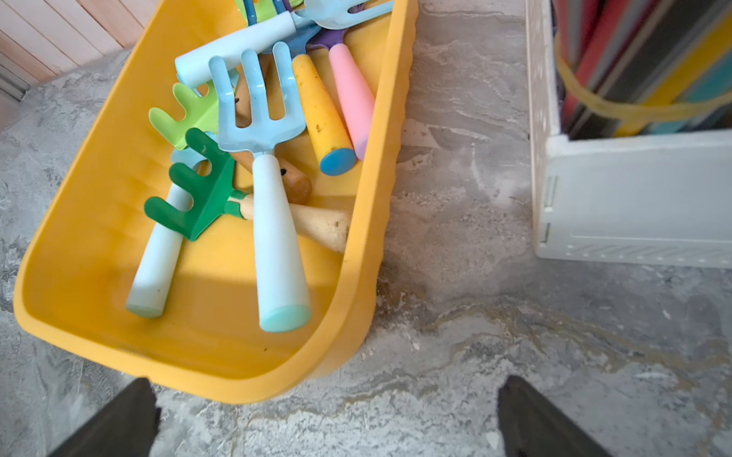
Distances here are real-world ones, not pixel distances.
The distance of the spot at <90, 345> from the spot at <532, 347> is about 22 centimeters.
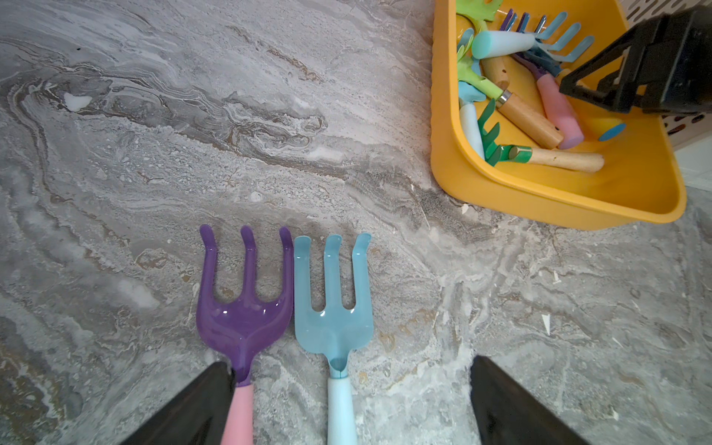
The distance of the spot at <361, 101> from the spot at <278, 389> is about 28 centimeters.
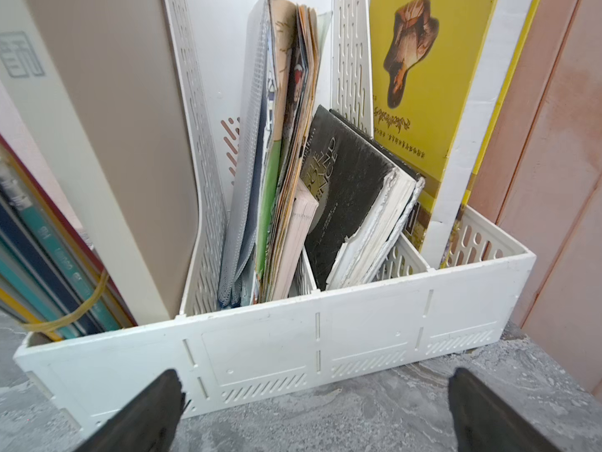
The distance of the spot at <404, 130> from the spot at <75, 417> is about 32 centimeters.
